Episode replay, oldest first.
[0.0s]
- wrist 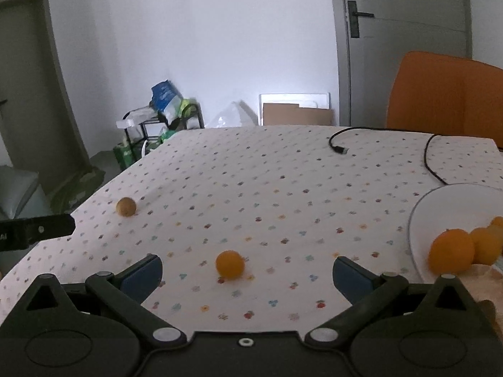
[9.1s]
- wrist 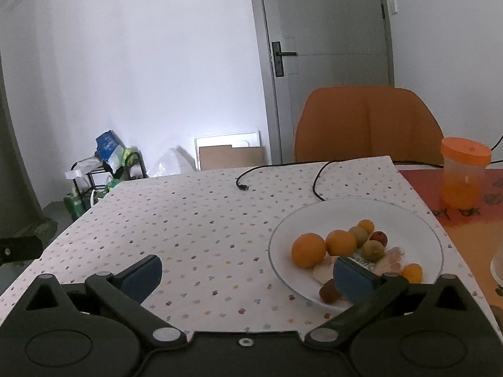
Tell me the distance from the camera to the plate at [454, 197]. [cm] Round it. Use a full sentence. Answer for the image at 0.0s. The plate at [454, 197] lies at roughly 22 cm from the camera.
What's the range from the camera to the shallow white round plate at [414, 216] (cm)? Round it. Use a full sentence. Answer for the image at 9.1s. In camera coordinates, the shallow white round plate at [414, 216] has a depth of 31 cm.
